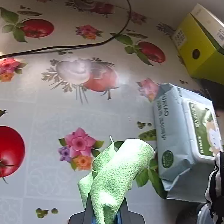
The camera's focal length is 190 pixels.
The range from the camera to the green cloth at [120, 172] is 10.0 cm.
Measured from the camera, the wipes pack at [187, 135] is 22.4 cm away.
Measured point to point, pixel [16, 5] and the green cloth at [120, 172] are 41.3 cm apart.
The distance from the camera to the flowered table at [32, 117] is 23.3 cm.
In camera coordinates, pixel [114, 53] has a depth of 35.0 cm.
